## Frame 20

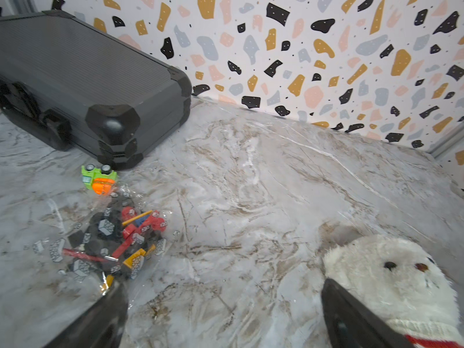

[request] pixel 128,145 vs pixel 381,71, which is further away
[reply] pixel 381,71
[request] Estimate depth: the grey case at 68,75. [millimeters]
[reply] 291 mm
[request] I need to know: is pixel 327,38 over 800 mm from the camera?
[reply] nope
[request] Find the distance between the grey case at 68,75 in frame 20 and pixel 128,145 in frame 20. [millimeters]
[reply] 134 mm
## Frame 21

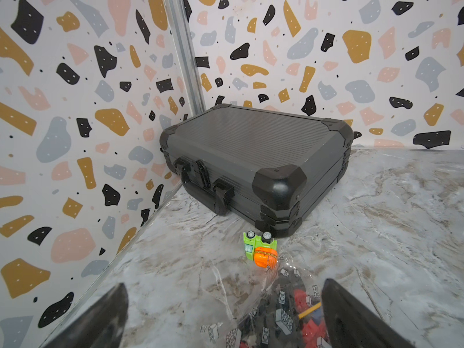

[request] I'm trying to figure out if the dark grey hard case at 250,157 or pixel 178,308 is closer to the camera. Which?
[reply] pixel 178,308
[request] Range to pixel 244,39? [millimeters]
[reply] 456 mm
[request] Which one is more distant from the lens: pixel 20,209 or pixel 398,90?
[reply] pixel 398,90
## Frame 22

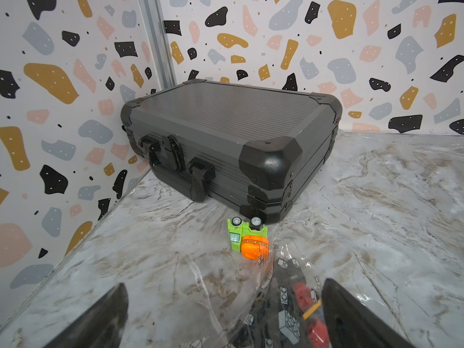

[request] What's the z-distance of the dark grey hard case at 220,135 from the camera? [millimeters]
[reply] 233 mm
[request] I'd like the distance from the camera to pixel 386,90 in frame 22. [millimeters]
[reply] 417 mm
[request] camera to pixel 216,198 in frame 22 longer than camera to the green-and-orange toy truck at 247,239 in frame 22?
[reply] yep
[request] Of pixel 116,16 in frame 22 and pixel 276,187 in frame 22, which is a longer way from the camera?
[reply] pixel 116,16 in frame 22
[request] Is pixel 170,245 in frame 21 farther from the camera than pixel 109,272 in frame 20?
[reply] yep
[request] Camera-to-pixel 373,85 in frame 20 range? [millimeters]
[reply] 567 mm
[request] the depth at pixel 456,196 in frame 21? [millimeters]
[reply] 309 mm
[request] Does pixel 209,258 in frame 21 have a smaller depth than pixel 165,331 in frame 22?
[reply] nope
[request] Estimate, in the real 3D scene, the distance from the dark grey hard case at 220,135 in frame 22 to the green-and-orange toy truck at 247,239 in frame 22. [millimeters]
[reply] 114 mm
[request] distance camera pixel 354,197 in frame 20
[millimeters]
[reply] 443 mm
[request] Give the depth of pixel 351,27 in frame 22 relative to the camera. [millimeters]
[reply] 380 mm
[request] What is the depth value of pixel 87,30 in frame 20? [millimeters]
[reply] 392 mm
